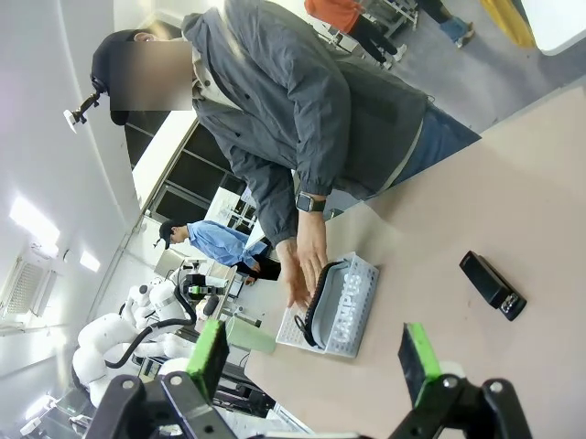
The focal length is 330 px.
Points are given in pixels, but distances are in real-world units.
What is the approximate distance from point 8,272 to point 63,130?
4.560 ft

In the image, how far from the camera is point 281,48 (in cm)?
56.3

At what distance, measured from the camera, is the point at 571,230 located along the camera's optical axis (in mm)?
293

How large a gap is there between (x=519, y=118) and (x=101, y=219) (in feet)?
16.956

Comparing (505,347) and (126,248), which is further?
(126,248)

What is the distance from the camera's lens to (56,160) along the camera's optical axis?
2558 mm

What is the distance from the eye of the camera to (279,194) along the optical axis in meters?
0.905

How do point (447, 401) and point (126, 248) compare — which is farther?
point (126, 248)

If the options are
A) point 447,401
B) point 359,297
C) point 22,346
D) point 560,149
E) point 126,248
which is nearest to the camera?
point 447,401

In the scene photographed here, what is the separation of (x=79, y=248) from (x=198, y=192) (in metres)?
3.092

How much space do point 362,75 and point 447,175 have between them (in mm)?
285

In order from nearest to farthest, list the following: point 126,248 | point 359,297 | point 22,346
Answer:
point 359,297
point 22,346
point 126,248

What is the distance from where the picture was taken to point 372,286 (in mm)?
739

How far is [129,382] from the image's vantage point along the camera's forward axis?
9.2 cm

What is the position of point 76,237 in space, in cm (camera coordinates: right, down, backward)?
(-272.6, 10.2, -374.5)

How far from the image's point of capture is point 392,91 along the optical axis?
0.691m

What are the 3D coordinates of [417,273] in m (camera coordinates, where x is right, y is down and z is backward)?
(0.255, 0.087, -0.619)

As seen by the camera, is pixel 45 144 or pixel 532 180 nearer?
pixel 532 180

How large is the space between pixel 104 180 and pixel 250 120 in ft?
13.457

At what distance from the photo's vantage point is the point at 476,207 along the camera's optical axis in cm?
50.3

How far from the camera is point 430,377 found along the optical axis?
92 mm

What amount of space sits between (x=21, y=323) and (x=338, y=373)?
3.639 meters

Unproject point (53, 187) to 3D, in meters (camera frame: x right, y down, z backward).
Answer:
(-2.284, -0.407, -2.703)
